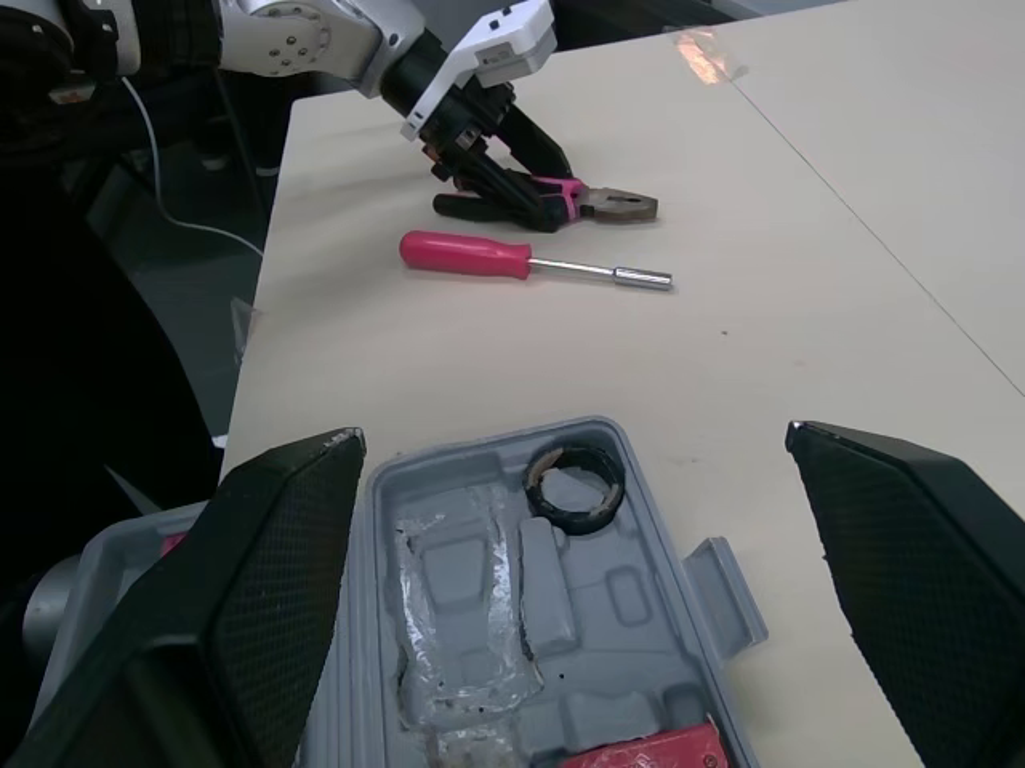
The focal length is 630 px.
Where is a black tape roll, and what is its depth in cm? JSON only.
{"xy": [585, 456], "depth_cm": 31.2}
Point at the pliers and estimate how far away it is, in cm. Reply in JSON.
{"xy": [567, 200], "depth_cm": 44.1}
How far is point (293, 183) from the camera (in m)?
0.547
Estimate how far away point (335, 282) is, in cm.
44.6
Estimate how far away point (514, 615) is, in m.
0.269
